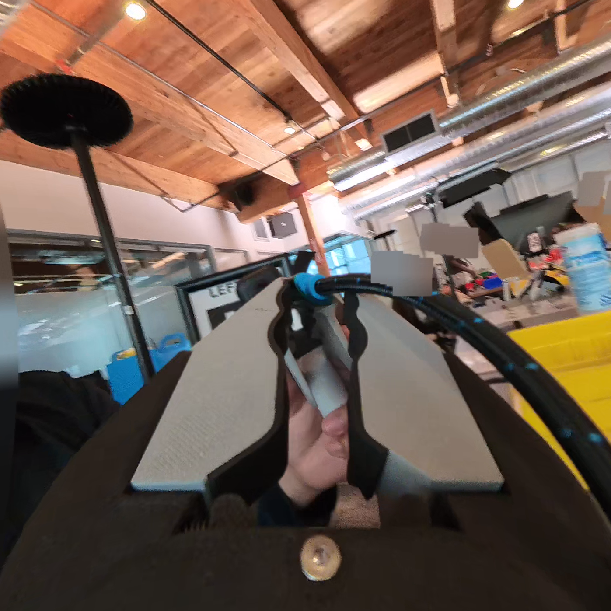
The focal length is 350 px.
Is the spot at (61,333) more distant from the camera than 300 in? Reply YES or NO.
NO
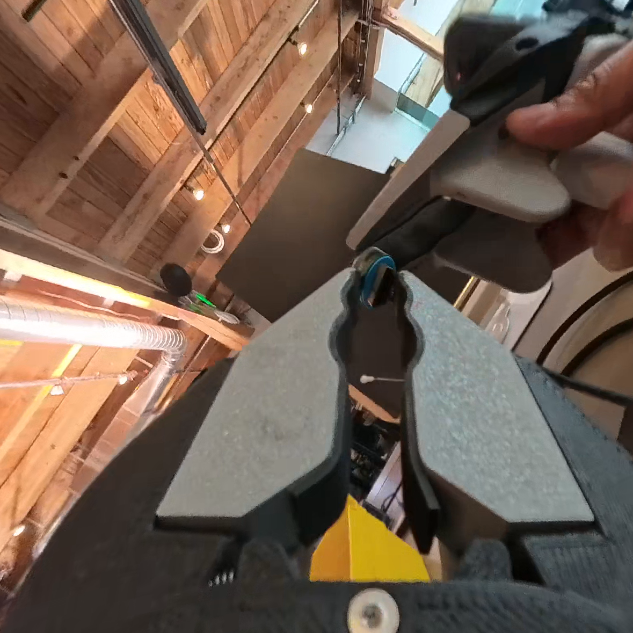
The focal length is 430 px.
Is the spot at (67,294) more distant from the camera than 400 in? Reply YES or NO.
NO
